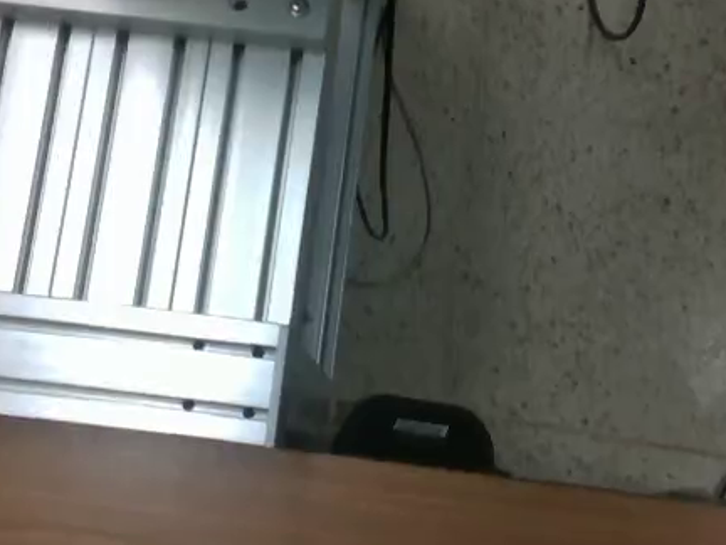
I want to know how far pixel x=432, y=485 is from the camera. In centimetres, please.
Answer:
54.6 cm
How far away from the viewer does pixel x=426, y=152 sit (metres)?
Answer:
1.327 m
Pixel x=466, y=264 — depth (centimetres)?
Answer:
130.5 cm
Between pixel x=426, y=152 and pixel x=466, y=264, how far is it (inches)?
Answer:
6.1 in
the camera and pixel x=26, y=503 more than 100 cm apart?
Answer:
No
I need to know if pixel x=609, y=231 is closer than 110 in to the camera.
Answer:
Yes
